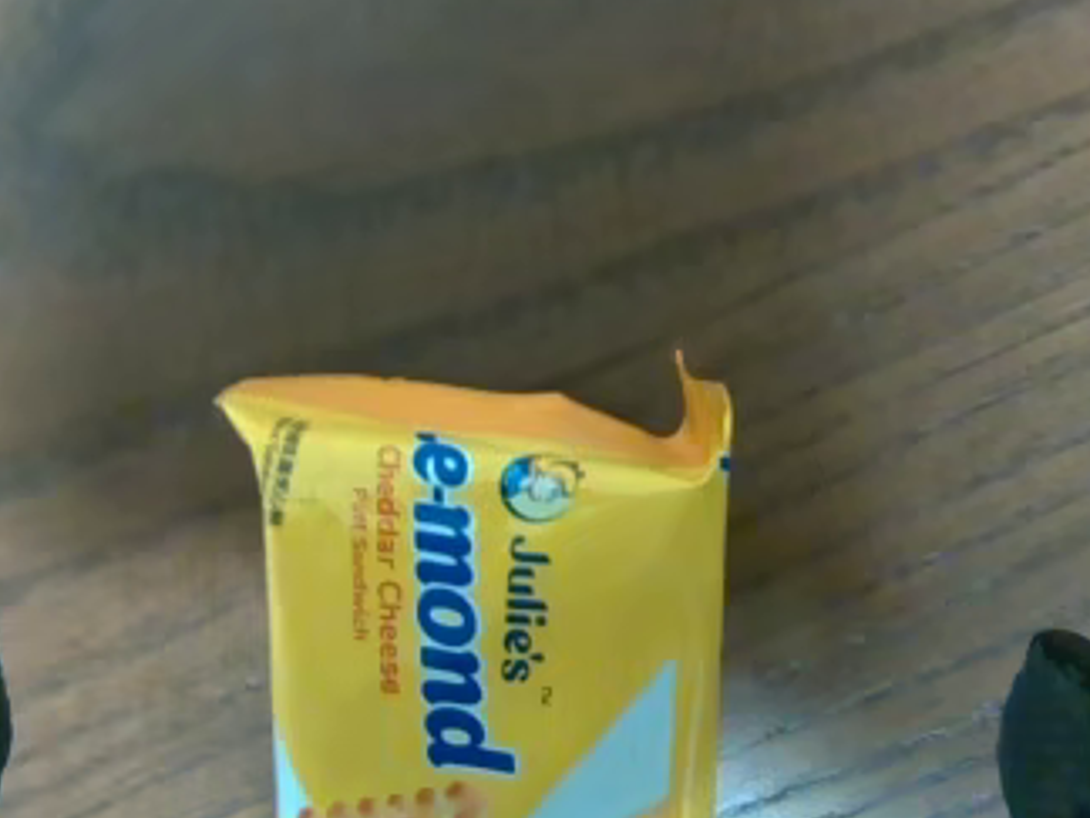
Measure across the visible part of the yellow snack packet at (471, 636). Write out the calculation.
Physical size ≈ 4.5 cm
Opposite edges: (274, 636), (718, 636)
Apparent size = 718 - 274 = 444 px
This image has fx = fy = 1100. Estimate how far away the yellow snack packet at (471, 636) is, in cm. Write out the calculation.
Distance = focal length × physical size / apparent size = 1100 × 4.5 / 444 = 11.1 cm
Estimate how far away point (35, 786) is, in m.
0.147
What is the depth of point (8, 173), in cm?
15.6
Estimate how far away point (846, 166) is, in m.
0.138
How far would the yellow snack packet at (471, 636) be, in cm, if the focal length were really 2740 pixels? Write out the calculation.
Distance = focal length × physical size / apparent size = 2740 × 4.5 / 444 = 27.8 cm
